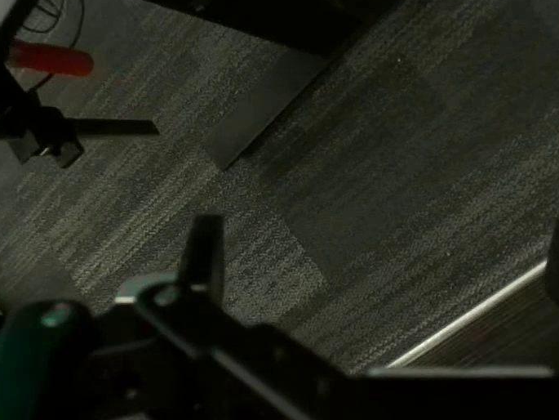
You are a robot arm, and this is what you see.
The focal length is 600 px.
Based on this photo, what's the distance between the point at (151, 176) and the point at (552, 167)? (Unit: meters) approx. 0.858 m
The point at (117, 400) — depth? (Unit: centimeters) approx. 11.5 cm
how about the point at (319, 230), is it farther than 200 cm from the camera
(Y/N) N
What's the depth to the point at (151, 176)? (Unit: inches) approx. 55.3 in
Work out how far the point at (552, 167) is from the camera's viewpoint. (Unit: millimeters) approx. 1088 mm
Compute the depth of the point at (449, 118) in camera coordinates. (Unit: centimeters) approx. 113.9 cm
